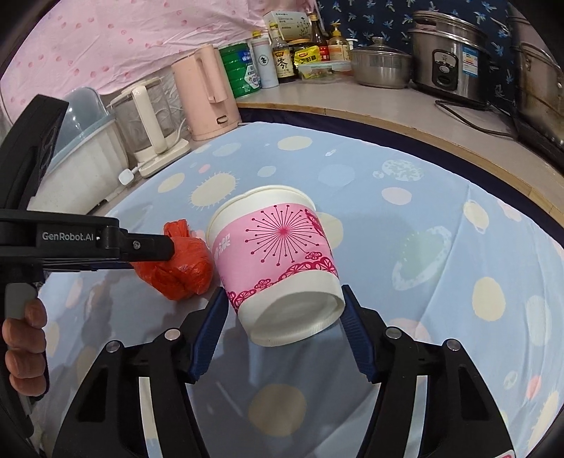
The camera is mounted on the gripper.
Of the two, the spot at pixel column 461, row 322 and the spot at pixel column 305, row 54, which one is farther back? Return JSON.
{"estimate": "spot at pixel column 305, row 54"}
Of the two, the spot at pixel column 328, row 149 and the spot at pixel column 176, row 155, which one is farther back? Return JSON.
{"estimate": "spot at pixel column 176, row 155"}
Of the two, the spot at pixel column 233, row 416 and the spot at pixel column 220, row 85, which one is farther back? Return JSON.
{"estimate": "spot at pixel column 220, row 85"}
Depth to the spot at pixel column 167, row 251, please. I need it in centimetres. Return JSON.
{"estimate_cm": 13.5}
